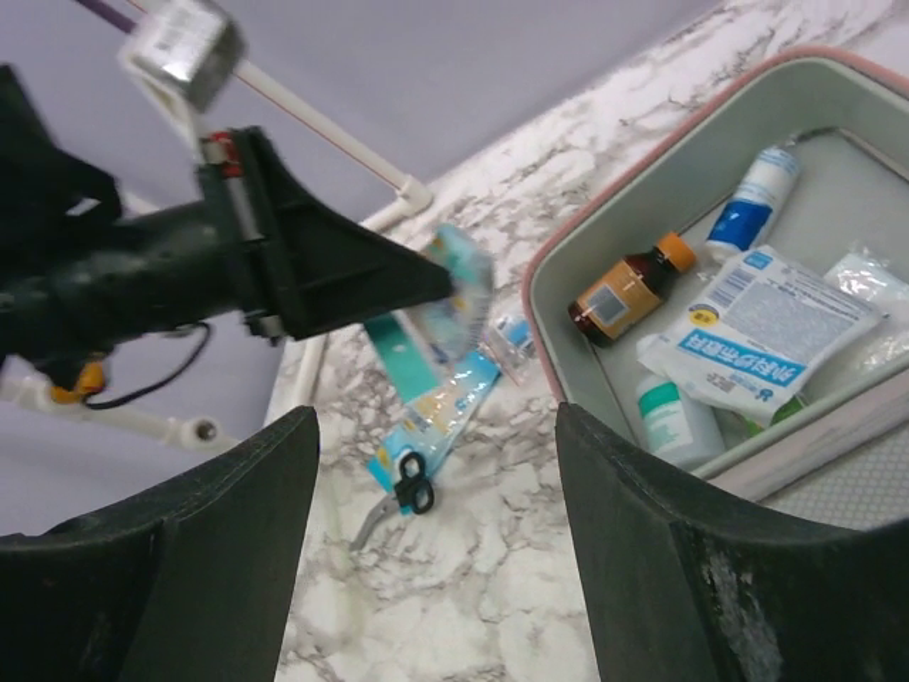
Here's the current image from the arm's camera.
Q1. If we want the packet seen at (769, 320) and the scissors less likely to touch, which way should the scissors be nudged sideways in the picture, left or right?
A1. Left

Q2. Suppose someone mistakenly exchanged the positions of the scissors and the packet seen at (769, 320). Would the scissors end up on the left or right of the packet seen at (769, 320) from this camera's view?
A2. Right

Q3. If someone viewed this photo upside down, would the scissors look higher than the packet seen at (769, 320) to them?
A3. Yes

